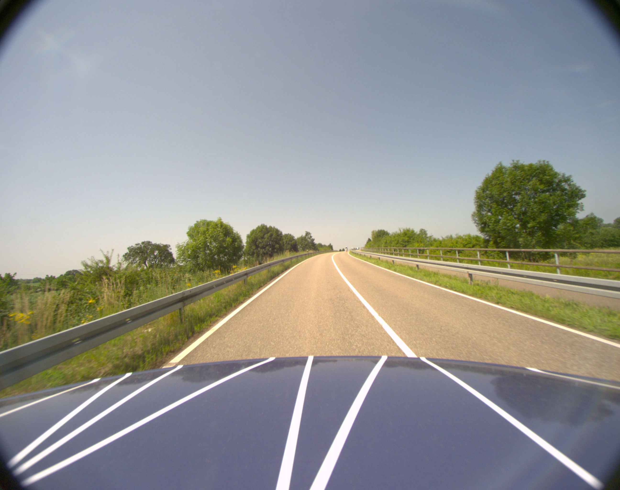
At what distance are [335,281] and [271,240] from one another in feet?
68.2

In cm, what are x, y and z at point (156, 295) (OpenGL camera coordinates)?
(-425, -131, -596)

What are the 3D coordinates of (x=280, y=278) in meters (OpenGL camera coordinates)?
(-1.66, -1.68, -11.87)

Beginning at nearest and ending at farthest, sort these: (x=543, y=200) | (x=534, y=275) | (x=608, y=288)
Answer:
(x=608, y=288), (x=534, y=275), (x=543, y=200)

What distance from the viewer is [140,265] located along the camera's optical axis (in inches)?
392

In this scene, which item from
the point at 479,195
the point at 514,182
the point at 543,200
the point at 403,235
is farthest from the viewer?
the point at 403,235

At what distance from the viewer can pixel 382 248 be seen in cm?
3750

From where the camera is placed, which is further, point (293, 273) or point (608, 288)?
point (293, 273)

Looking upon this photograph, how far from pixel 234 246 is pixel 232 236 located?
86 centimetres

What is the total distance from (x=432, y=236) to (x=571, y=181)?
16.5 meters

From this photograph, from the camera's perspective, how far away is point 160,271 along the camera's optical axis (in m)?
8.92

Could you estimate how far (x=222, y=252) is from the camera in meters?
15.1

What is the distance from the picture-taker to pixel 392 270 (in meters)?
14.2

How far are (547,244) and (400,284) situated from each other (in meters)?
9.24

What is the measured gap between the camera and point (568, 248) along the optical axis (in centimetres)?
1159

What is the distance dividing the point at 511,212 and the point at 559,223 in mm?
2329

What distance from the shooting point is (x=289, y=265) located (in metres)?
17.1

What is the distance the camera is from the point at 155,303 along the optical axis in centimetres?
582

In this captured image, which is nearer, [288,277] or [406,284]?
[406,284]

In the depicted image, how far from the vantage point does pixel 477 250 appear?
638 inches

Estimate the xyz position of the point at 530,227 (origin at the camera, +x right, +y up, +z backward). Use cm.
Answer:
(1146, 102, -1138)

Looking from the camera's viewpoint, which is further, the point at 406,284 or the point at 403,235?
the point at 403,235

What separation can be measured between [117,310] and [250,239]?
88.8 ft
